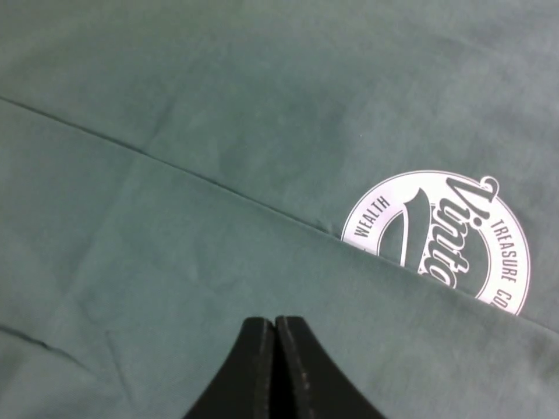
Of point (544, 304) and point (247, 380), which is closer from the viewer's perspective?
point (247, 380)

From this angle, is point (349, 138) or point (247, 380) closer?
point (247, 380)

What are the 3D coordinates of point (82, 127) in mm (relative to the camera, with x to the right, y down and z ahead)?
(-100, -42, 265)

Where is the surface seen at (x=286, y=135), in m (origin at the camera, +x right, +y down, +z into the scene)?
(0.003, -0.036, 0.258)

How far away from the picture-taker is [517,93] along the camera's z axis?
0.259 metres

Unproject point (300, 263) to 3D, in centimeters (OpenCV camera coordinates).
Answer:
(1.0, 2.5, 24.4)

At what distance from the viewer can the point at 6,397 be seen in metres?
0.242

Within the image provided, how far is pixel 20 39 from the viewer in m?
0.275

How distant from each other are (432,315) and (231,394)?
0.172 metres

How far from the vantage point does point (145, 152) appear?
261mm

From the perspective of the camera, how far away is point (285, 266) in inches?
9.62

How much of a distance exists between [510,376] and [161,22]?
237 millimetres

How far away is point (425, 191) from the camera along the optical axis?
0.249m

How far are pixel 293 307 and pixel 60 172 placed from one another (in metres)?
0.134

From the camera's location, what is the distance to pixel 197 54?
27.1 cm

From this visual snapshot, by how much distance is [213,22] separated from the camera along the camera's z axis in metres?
0.275

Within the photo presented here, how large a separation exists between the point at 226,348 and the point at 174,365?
25 millimetres

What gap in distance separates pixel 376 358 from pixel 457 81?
138mm

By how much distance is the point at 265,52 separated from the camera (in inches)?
10.62

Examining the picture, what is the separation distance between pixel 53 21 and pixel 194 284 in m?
0.159
